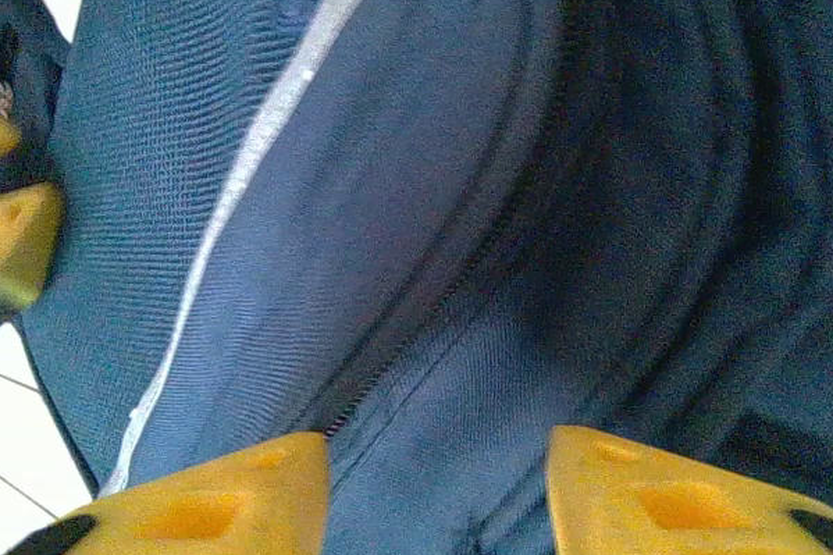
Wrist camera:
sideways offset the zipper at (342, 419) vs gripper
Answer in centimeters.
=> left: 2.1
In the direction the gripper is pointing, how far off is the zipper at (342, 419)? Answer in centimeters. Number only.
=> 3.2
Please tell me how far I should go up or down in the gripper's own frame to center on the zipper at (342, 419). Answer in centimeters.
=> down: 2.2
